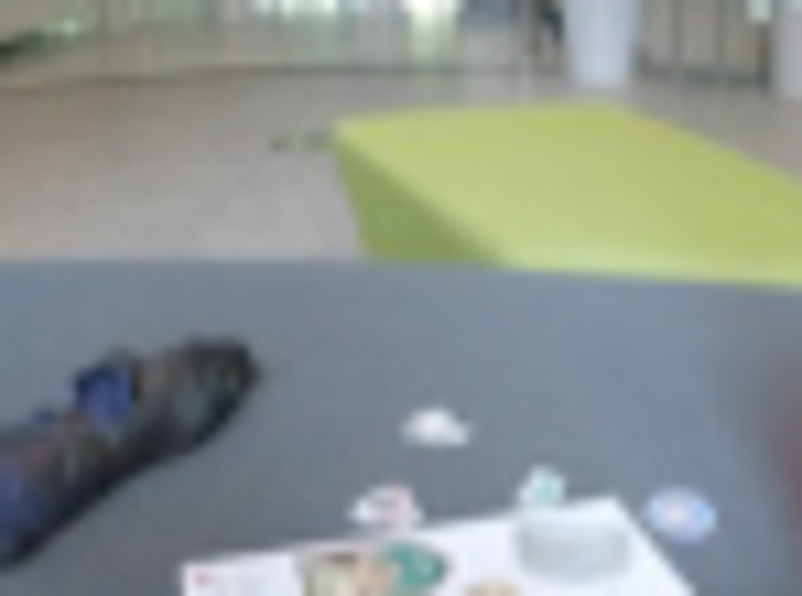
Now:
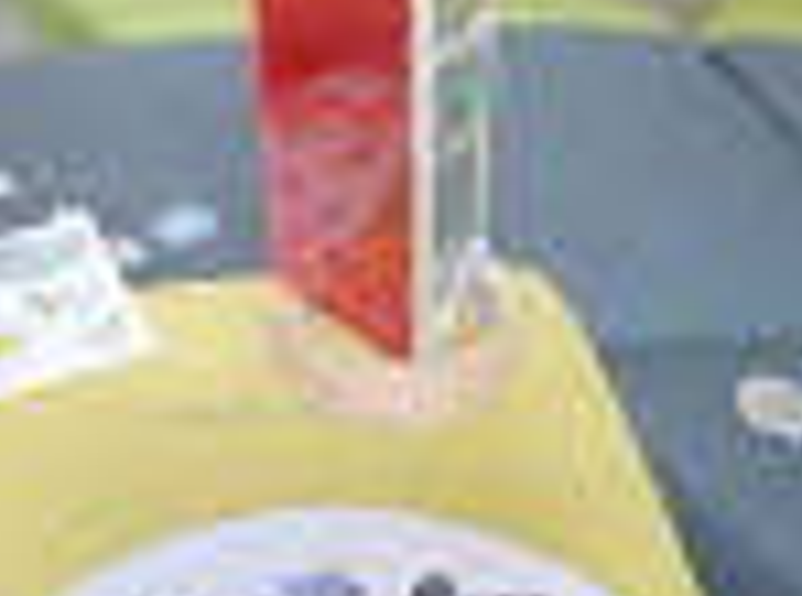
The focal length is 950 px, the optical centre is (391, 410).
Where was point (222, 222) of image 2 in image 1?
[719, 516]
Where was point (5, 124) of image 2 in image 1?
[427, 349]
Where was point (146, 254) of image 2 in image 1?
[648, 546]
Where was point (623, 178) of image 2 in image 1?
out of view
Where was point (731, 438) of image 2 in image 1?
out of view
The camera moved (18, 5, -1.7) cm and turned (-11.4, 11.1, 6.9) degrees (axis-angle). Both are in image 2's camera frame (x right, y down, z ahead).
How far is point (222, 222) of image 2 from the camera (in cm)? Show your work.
Same point in image 1: (719, 516)
Lens distortion: too large to triangulate
Depth ~ 54.9 cm
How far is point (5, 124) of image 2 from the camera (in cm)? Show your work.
Same point in image 1: (427, 349)
Lens distortion: too large to triangulate
Depth ~ 68.2 cm
